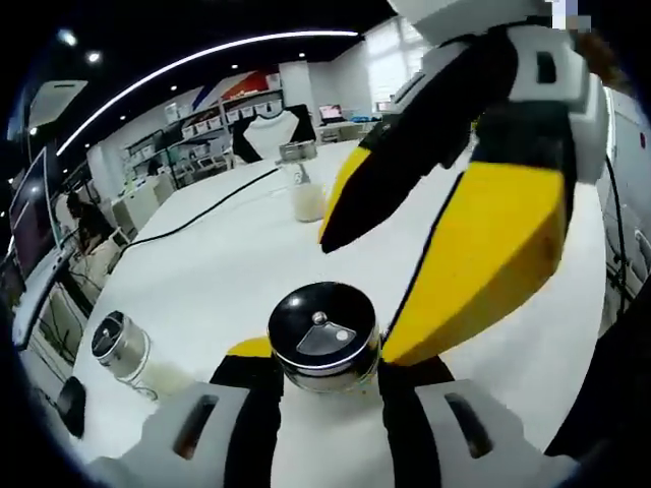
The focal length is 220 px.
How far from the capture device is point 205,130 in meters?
3.659

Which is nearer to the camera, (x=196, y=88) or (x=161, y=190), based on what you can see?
(x=161, y=190)

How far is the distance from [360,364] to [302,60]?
5.669 meters

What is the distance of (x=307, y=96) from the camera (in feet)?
13.361

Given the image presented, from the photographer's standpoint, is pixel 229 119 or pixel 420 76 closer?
pixel 420 76

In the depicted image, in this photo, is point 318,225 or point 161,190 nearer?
point 318,225

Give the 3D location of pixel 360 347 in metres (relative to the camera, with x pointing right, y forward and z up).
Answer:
(0.010, 0.069, -0.037)

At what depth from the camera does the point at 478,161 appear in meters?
0.034

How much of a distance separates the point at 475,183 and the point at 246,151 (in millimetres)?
1233

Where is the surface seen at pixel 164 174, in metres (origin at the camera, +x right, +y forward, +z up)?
(-3.020, 2.813, 1.222)

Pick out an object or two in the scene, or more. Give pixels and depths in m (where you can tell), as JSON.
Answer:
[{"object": "seasoning bottle", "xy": [323, 338], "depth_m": 0.071}, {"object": "white table", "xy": [234, 254], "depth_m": 0.287}, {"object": "black cable", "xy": [203, 212]}]

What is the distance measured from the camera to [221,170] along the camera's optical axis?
3.634 metres

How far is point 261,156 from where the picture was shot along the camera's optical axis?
1.052 metres

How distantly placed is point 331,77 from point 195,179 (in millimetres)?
3937

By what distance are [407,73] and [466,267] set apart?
12.171 ft

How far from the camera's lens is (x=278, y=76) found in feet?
12.076

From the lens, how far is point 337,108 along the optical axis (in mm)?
2888

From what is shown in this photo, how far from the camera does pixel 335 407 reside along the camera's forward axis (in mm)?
114
